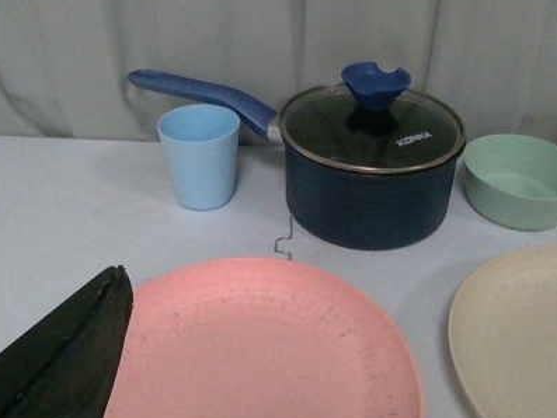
**What is the lateral distance, with direction, from the gripper tips to the pink plate at column 257, row 379?**
Maybe 1.4 inches left.

**In this wrist-cam shot, should you move up or down to point straight at the pink plate at column 257, row 379?**
Down in the wrist-cam view.

**What is the forward (approach-axis) distance from the jaw tips to the pink plate at column 257, row 379?**
It's 6.9 inches.

